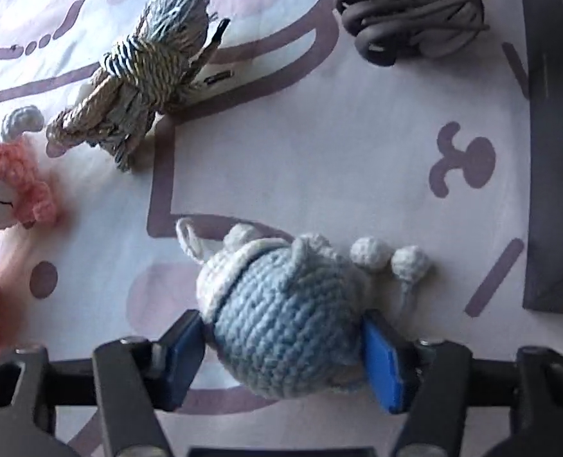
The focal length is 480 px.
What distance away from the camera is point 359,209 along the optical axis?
0.197 meters

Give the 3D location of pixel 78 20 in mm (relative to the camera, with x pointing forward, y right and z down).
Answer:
(290, -143, -143)

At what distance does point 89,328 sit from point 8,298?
0.061 metres

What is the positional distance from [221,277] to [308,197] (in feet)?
0.276

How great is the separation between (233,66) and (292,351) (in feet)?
0.554

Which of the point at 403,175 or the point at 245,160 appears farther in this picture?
the point at 245,160

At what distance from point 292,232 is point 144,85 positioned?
0.097m

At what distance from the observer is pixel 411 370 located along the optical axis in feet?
0.319

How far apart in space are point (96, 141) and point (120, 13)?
0.115 m

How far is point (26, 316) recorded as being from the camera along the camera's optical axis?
22.0cm

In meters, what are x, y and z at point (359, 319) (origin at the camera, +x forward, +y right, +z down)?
(0.130, 0.022, 0.025)

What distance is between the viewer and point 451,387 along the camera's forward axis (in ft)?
0.247

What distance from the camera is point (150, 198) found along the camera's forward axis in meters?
0.223

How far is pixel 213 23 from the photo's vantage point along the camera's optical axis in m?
0.254

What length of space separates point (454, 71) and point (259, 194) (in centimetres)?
10.9

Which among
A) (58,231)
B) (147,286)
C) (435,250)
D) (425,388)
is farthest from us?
(58,231)

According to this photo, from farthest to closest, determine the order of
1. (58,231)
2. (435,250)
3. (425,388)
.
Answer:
1. (58,231)
2. (435,250)
3. (425,388)

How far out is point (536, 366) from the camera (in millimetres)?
79

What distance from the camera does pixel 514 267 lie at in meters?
0.173

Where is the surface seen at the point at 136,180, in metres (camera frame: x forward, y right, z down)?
(0.230, -0.072, -0.023)

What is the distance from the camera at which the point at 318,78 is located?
0.224 m
